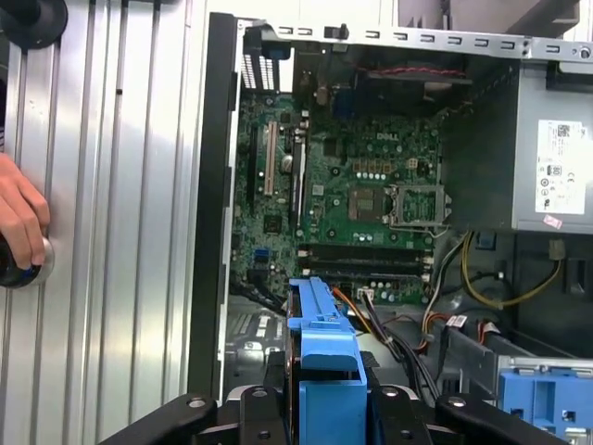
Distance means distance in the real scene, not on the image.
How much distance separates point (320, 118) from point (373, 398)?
15.06 inches

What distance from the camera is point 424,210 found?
17.63 inches

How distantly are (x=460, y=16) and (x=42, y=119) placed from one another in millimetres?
549

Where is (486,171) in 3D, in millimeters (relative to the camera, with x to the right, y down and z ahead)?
(185, -54, 351)

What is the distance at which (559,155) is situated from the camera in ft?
1.009

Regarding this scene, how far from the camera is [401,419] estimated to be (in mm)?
99

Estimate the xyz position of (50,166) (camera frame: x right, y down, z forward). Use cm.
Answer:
(-31.3, -7.9, 46.5)

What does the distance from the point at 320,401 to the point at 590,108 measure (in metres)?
0.346

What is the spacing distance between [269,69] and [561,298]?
0.378 m

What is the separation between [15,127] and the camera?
1.522 ft

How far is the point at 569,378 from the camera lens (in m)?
0.296

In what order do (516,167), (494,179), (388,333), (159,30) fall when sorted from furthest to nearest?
(159,30)
(388,333)
(494,179)
(516,167)

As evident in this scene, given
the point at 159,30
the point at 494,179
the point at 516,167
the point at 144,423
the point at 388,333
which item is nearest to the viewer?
the point at 144,423

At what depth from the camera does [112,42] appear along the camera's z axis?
0.463m

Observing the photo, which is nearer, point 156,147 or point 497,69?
point 497,69

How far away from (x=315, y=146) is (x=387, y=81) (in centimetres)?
14.9

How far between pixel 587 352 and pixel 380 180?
26.2 centimetres

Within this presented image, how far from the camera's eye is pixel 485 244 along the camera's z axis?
1.506 ft

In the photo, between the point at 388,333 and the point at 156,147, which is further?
the point at 156,147

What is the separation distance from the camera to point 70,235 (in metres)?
0.461

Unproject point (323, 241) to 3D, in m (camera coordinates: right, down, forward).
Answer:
(0.035, 0.016, 0.446)

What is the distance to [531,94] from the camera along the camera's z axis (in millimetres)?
308

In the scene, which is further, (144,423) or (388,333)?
(388,333)
